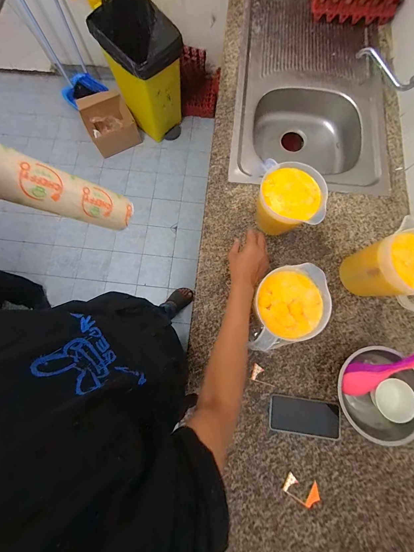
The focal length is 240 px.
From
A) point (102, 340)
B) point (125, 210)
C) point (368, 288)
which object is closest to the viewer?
point (102, 340)

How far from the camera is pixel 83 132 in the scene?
170.0 cm

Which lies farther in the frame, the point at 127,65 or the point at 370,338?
the point at 127,65

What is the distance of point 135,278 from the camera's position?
1528 millimetres

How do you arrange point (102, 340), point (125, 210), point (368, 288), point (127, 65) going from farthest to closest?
1. point (127, 65)
2. point (368, 288)
3. point (125, 210)
4. point (102, 340)

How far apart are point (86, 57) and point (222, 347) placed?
227.5 cm

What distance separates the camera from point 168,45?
1.101 meters

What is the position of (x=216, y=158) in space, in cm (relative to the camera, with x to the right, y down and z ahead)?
(2.8, -38.0, 75.0)

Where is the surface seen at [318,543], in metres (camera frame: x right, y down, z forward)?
(0.245, 0.585, 0.604)

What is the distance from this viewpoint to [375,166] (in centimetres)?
75.0

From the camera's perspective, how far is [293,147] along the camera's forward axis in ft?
3.017

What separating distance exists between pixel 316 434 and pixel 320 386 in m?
0.108

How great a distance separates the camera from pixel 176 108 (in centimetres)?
142.0

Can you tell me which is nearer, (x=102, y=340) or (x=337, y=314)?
(x=102, y=340)

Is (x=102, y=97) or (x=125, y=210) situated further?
(x=102, y=97)

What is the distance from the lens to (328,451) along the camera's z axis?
633 mm

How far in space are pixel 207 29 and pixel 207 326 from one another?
1.728 m

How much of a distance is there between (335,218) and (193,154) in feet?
4.049

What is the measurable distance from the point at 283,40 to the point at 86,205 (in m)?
0.949

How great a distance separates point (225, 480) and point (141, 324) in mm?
436

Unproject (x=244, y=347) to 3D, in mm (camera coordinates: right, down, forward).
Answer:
(68, 125, 460)

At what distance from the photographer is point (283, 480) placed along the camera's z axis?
62.0cm

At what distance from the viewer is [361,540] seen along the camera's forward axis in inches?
23.77
